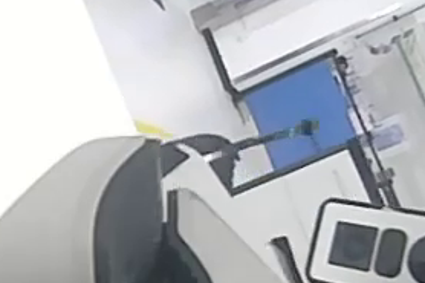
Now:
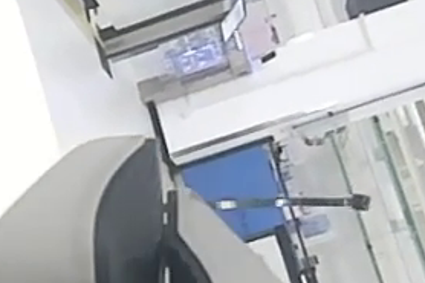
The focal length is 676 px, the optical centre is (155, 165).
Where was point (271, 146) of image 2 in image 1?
[335, 59]
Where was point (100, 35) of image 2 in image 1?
out of view
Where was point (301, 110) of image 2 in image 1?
[364, 18]
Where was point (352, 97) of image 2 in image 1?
out of view
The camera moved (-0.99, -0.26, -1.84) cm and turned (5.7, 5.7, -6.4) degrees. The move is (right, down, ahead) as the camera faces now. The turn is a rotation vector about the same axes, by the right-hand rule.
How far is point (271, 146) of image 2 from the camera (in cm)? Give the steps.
Same point in image 1: (335, 59)
Lens distortion: small
With the camera's turn undone = (335, 59) rotated by (-5.7, -5.7, 6.4) degrees = (270, 145)
Shift in x = 270 - 271 = -1 px, too small to triangulate
Depth by eye ~ 391.0 cm
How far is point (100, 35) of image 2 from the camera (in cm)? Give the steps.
Same point in image 1: out of view, so can't triangulate
Depth by eye ~ 335.8 cm
